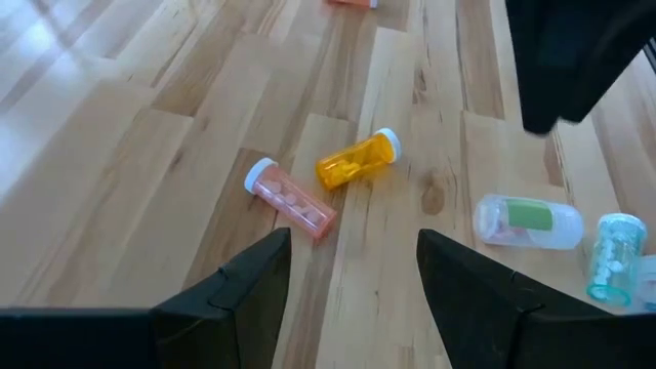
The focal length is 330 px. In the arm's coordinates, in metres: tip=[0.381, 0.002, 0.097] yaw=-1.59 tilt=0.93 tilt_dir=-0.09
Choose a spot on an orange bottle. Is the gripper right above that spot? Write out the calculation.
Orange bottle: pixel (357, 160)
Where the gripper would land: (328, 318)
Offset right in the picture ≈ 0.020 m
Offset up in the picture ≈ 0.110 m
Picture right, in the arm's axes = (cos(yaw), sin(yaw)) = (cos(-1.59), sin(-1.59)) = (-0.019, -1.000)
Picture up, in the arm's axes = (-sin(yaw), cos(yaw)) = (1.000, -0.019)
Move = offset right · picture right + offset up · picture up = 0.020 · (-0.019, -1.000) + 0.110 · (1.000, -0.019) = (0.110, -0.022) m
Target = tip + move = (0.381, 0.002) + (0.110, -0.022) = (0.491, -0.020) m
Length of the move = √(0.110² + (-0.022)²) = 0.112 m
Lined up (within 0.02 m)? 0.112 ≥ 0.02, so no
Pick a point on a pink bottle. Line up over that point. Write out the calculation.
Pink bottle: pixel (290, 200)
Where the gripper would land: (328, 318)
Offset right in the picture ≈ -0.027 m
Offset up in the picture ≈ 0.073 m
Picture right, in the arm's axes = (cos(yaw), sin(yaw)) = (cos(-1.59), sin(-1.59)) = (-0.019, -1.000)
Picture up, in the arm's axes = (-sin(yaw), cos(yaw)) = (1.000, -0.019)
Move = offset right · picture right + offset up · picture up = -0.027 · (-0.019, -1.000) + 0.073 · (1.000, -0.019) = (0.074, 0.026) m
Target = tip + move = (0.381, 0.002) + (0.074, 0.026) = (0.455, 0.028) m
Length of the move = √(0.074² + 0.026²) = 0.078 m
Lined up already (within 0.02 m)? 0.078 ≥ 0.02, so no
